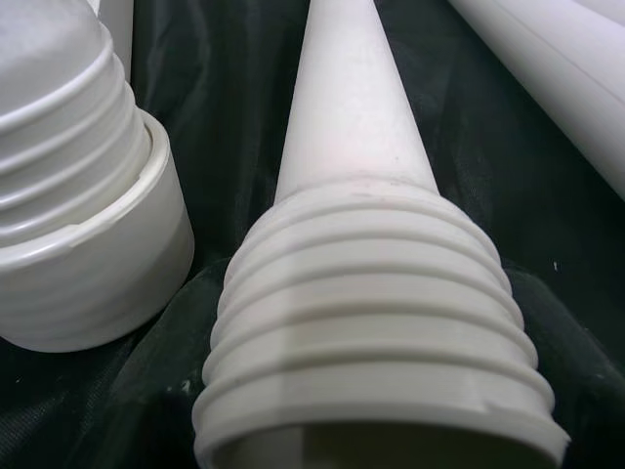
From the viewpoint of this photo, the spot at <41, 318> is 7.6 centimetres away.
A straight line from the spot at <19, 243> to the spot at <268, 243> would be 3.9 centimetres long.
The spot at <19, 243> is at a depth of 6.1 centimetres.
The camera sees the spot at <268, 243> at a depth of 6.2 centimetres.
The spot at <74, 343> has a depth from the camera of 8.8 centimetres.
